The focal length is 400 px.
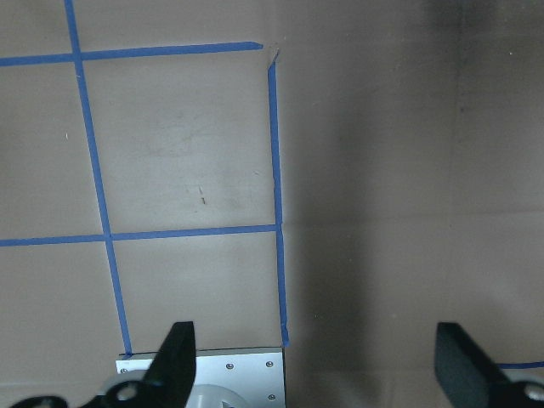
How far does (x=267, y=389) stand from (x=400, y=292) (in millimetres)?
251

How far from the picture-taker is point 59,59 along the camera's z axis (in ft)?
1.601

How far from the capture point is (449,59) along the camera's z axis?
0.498 meters

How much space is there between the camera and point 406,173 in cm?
53.7

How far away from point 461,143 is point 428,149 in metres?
0.044

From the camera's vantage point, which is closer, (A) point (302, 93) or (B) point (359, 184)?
(A) point (302, 93)

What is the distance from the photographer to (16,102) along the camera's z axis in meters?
0.501

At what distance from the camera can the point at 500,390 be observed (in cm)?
9.9

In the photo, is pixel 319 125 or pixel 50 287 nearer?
pixel 319 125

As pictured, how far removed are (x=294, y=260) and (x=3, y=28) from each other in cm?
46.9

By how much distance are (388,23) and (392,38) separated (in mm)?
18

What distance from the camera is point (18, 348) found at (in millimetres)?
598

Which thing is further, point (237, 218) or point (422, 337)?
point (422, 337)

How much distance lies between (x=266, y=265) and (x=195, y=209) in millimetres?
127

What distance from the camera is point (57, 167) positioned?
1.721 feet

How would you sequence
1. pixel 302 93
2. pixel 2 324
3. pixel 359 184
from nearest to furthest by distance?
pixel 302 93
pixel 359 184
pixel 2 324

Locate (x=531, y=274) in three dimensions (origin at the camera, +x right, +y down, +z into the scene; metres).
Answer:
(0.370, 0.105, 0.581)

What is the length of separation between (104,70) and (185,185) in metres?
0.173

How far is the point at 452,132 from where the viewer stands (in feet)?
1.715

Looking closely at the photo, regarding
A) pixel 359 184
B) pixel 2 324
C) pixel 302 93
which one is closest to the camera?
pixel 302 93

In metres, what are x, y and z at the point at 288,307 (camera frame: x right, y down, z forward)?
(0.014, 0.153, 0.587)

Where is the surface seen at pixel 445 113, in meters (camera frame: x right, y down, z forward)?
(0.216, -0.117, 0.516)

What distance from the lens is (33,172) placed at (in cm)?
52.5
